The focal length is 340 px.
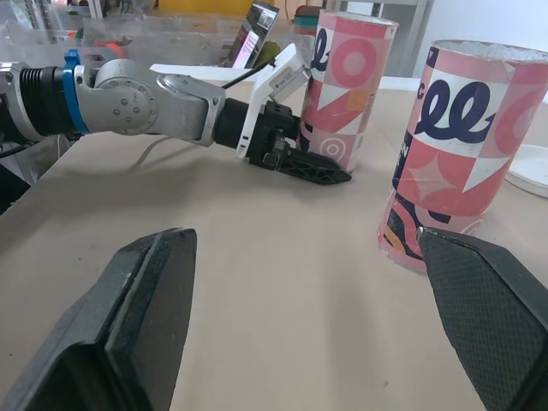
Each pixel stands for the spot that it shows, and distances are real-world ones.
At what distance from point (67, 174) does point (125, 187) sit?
0.066 meters

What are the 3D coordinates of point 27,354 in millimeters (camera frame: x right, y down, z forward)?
(-133, 79, 178)

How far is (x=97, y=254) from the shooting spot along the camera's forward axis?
0.786 feet

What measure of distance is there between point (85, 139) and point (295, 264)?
0.300 meters

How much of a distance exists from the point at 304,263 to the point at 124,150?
0.250 m

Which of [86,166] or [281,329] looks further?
[86,166]

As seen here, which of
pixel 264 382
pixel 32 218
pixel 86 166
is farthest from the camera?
pixel 86 166

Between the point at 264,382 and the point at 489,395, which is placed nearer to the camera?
the point at 489,395

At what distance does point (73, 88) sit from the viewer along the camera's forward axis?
0.280 metres

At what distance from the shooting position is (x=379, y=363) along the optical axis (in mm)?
187

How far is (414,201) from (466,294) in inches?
6.10

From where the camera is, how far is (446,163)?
0.200 metres

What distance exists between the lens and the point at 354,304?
0.220 meters

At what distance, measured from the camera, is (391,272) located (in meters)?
0.247

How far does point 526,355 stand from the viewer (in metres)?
0.061

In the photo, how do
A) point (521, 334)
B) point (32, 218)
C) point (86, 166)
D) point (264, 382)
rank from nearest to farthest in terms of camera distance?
point (521, 334), point (264, 382), point (32, 218), point (86, 166)

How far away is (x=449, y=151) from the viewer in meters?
0.197

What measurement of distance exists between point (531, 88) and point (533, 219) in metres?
0.189

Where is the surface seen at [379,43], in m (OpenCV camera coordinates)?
(0.086, -0.134, 0.272)

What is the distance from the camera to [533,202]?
0.332 meters

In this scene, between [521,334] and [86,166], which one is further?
[86,166]

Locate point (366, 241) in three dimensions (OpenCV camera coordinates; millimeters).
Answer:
(74, 28, 273)

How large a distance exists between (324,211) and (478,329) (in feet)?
0.761
